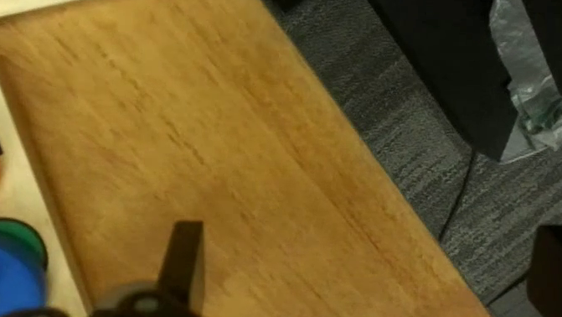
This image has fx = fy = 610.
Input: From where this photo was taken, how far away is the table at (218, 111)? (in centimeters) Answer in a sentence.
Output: Relative to the camera, the table at (218, 111) sits at a depth of 19.9 centimetres.
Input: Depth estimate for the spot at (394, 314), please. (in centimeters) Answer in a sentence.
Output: The spot at (394, 314) has a depth from the camera of 23.2 centimetres.
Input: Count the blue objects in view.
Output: There is one blue object in view.
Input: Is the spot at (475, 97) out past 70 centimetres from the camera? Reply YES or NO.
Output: NO
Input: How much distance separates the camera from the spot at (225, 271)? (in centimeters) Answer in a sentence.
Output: The spot at (225, 271) has a depth from the camera of 21.5 centimetres.
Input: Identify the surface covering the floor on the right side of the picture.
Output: It is dark grey patterned carpet.
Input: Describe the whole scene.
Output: A brown wooden tabletop fills most of the view, with dark grey carpet visible beyond its edge. At the left, a pale wooden piece borders the tabletop, with blue and green rounded objects near the lower corner. Dark gripper parts show at the bottom, and a black object with crumpled clear plastic is at the upper right.
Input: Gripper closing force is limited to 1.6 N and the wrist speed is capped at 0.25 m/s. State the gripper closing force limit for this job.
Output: 1.6 N
